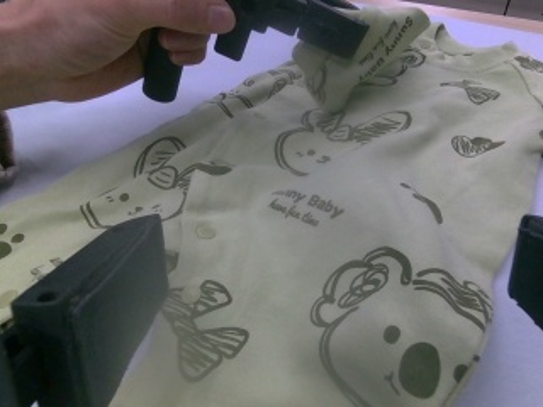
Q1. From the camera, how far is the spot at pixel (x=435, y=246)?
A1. 142 mm

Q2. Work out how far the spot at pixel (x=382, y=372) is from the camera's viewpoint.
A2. 118 mm

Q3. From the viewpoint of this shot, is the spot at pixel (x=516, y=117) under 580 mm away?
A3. Yes

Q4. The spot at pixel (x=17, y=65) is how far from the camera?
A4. 216 mm

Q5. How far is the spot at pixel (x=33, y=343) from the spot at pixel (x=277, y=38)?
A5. 394 mm

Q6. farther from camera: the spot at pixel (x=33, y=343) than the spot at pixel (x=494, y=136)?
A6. No

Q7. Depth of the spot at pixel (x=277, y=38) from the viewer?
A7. 396 mm

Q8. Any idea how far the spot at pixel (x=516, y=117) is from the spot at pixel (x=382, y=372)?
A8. 211 mm

